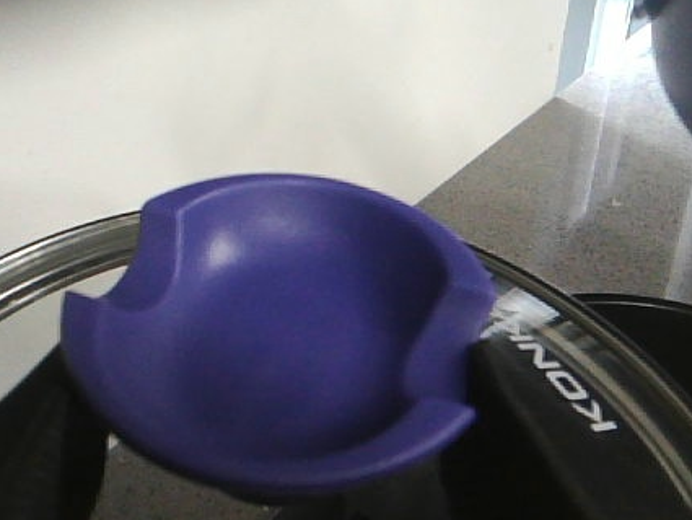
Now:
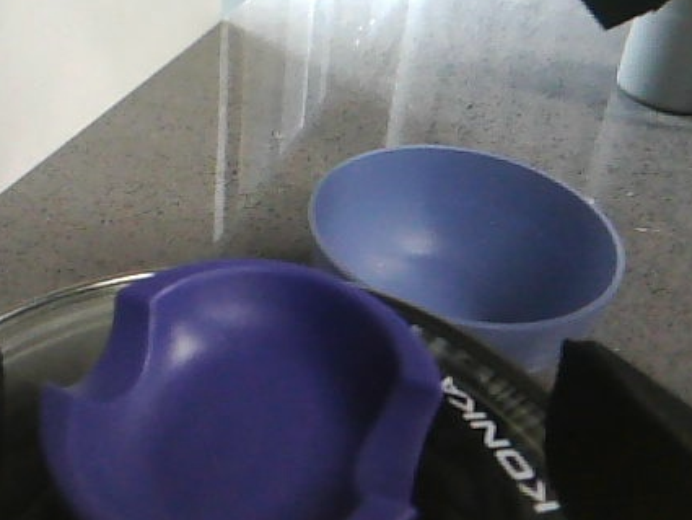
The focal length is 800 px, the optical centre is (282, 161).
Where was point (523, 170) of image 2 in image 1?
out of view
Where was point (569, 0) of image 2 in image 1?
out of view
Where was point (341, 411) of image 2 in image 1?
moved
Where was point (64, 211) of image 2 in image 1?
hidden
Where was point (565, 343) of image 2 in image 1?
on the gripper
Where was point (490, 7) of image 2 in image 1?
out of view
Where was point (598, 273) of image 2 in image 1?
out of view
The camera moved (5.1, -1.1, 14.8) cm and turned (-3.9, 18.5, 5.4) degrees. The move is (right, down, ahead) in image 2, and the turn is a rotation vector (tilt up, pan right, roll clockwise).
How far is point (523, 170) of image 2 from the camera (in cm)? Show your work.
Match in image 1: out of view, so can't triangulate
Estimated depth ≈ 44.4 cm
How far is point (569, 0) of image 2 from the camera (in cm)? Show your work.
Match in image 1: out of view, so can't triangulate
Estimated depth ≈ 87.1 cm
